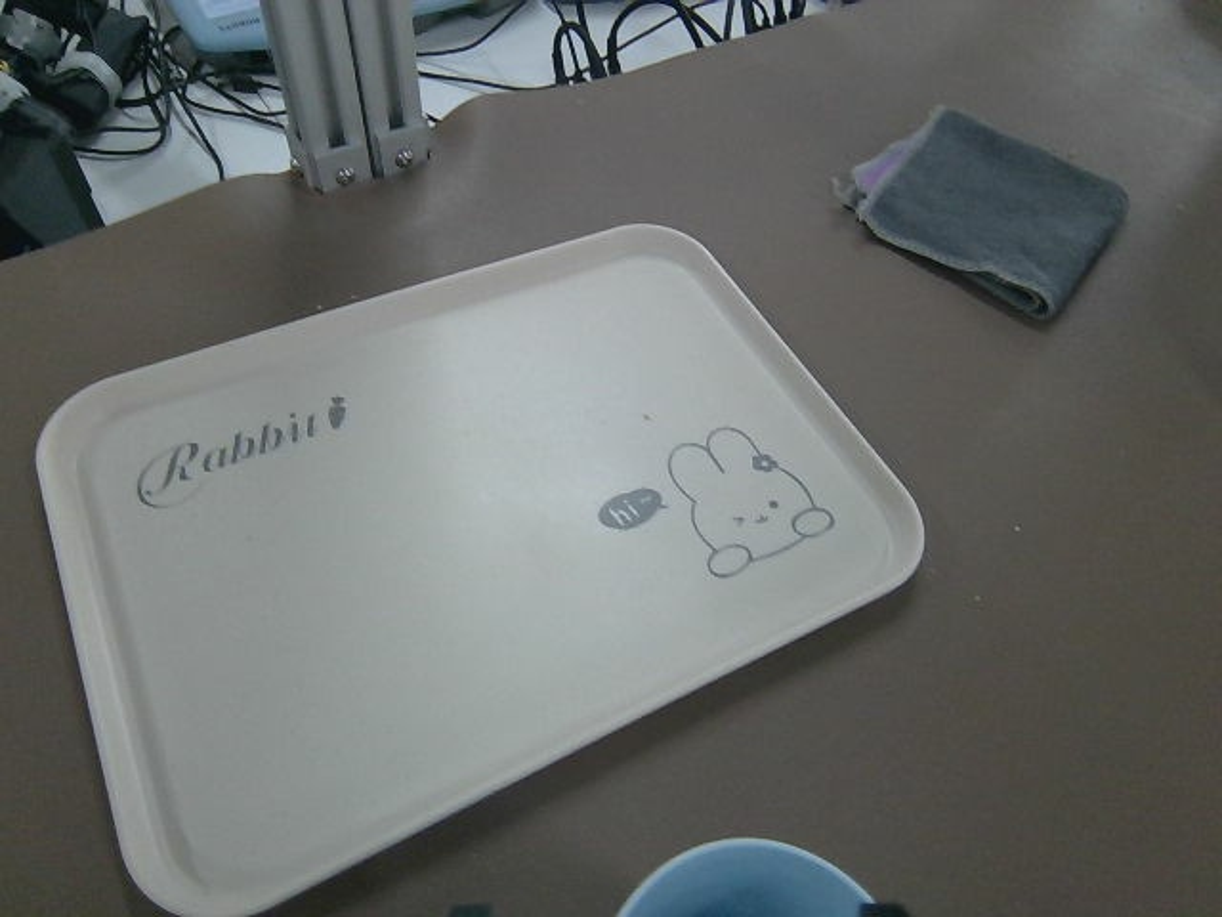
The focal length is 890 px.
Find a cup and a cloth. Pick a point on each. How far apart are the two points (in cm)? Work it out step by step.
Cup: at (739, 877), depth ≈ 22.2 cm
Cloth: at (965, 195), depth ≈ 49.1 cm
Gap in the image plane ≈ 30.0 cm
Depth gap = 49.1 - 22.2 = 26.9 cm
Straight-line distance = sqrt(gap in the image plane^2 + depth gap^2) = sqrt(30.0^2 + 26.9^2) = 40.3 cm
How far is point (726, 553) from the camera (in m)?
0.356
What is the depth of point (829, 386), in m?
0.414
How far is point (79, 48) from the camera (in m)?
0.636
